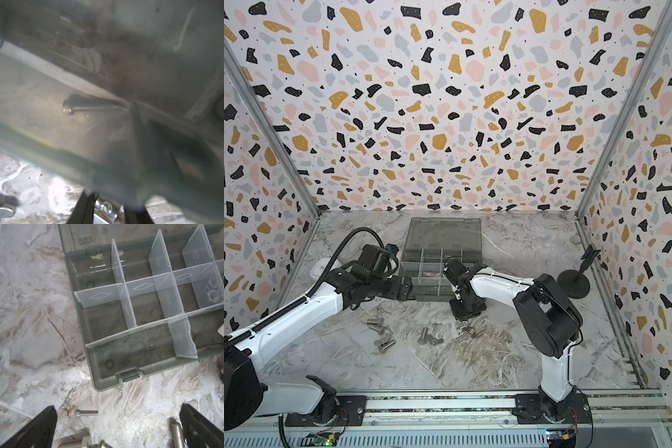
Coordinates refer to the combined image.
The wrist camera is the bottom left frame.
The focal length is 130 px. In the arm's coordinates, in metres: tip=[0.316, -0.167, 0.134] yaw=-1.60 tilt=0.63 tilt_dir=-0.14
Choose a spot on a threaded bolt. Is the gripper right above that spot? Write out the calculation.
Threaded bolt: at (177, 435)
Going straight down, the gripper lands at: (112, 385)
Gap right in the picture ≈ 0.104 m
Gap up in the picture ≈ -0.075 m
Picture right, in the arm's axes = (cos(yaw), sin(yaw)) = (cos(-1.60), sin(-1.60)) = (-0.029, -1.000)
Picture up, in the arm's axes = (-sin(yaw), cos(yaw)) = (1.000, -0.029)
Move = gap right × picture right + gap up × picture up = 0.104 × (-0.029, -1.000) + (-0.075) × (1.000, -0.029) = (-0.078, -0.102) m
New position = tip + move = (0.316, -0.167) + (-0.078, -0.102) = (0.238, -0.269) m
Length of the move = √((-0.078)² + (-0.102)²) = 0.128 m
Lined up (within 0.02 m)? 0.128 ≥ 0.02, so no
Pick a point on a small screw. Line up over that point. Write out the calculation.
Small screw: at (86, 412)
Going straight down, the gripper lands at: (112, 385)
Gap right in the picture ≈ -0.044 m
Gap up in the picture ≈ -0.040 m
Picture right, in the arm's axes = (cos(yaw), sin(yaw)) = (cos(-1.60), sin(-1.60)) = (-0.029, -1.000)
Picture up, in the arm's axes = (-sin(yaw), cos(yaw)) = (1.000, -0.029)
Move = gap right × picture right + gap up × picture up = -0.044 × (-0.029, -1.000) + (-0.040) × (1.000, -0.029) = (-0.039, 0.045) m
New position = tip + move = (0.316, -0.167) + (-0.039, 0.045) = (0.277, -0.122) m
Length of the move = √((-0.039)² + 0.045²) = 0.060 m
Lined up before moving (within 0.02 m)? 0.060 ≥ 0.02, so no
